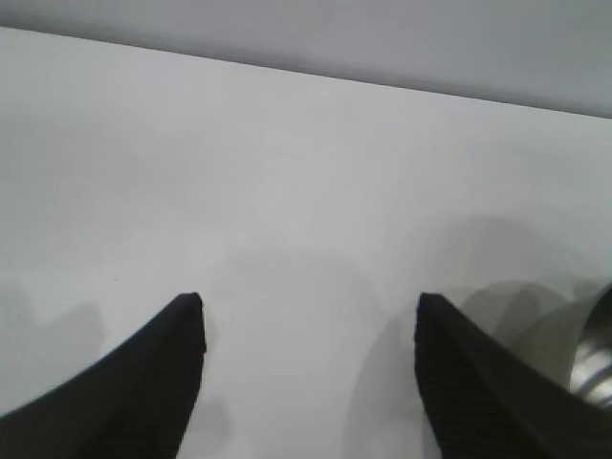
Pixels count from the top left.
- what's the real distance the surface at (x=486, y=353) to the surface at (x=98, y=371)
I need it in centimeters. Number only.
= 6.9
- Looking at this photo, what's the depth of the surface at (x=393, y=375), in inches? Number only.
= 12.4
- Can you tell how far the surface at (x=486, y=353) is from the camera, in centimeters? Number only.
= 9.1
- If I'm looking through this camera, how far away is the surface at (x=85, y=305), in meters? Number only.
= 0.240
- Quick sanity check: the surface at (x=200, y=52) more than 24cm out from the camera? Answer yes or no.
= yes
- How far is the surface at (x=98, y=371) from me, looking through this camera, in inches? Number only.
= 3.3
